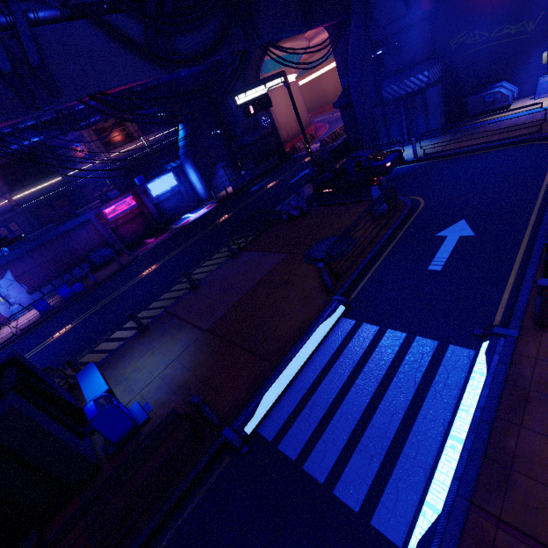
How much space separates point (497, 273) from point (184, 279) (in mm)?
13758

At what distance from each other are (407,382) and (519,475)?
2113 millimetres

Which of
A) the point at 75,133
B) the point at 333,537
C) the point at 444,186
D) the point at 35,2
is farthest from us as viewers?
the point at 75,133

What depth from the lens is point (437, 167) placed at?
14.3 m

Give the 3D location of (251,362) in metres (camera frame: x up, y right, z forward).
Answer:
(-2.50, -0.63, 7.94)

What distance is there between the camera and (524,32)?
15.4m

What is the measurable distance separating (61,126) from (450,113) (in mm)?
27410

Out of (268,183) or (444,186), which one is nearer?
(444,186)

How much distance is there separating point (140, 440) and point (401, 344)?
7027mm

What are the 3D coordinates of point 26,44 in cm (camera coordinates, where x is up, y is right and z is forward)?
(664, -715, 812)

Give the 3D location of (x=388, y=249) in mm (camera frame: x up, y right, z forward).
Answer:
(864, 4101, 10063)

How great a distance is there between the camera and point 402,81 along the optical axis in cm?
1755

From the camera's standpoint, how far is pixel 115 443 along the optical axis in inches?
286

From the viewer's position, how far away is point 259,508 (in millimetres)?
5082

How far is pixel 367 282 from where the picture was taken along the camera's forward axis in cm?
906

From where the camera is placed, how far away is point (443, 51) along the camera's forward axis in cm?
1793

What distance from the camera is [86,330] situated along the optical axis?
15.6 m

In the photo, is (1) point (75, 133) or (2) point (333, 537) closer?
(2) point (333, 537)

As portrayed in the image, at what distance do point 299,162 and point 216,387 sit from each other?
89.1 ft

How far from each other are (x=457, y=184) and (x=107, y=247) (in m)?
28.5

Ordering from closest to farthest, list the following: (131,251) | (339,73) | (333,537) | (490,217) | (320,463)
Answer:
(333,537), (320,463), (490,217), (339,73), (131,251)

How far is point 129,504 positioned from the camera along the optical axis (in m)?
5.94

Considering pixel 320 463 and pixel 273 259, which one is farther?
pixel 273 259
